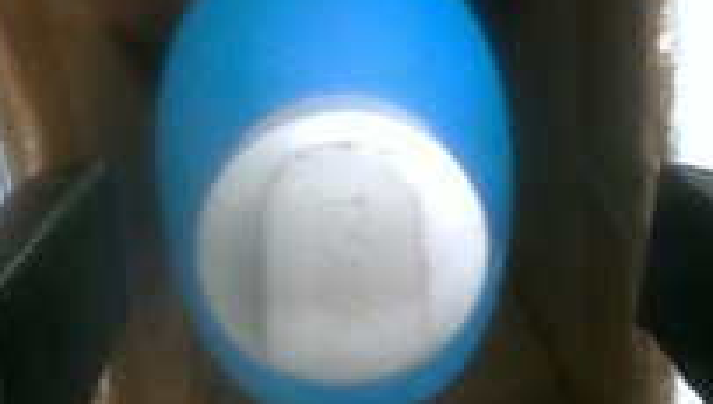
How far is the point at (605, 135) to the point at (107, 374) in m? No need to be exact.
0.09
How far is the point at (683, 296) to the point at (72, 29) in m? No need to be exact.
0.11
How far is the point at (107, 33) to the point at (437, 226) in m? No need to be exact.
0.11
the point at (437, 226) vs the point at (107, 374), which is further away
point at (107, 374)
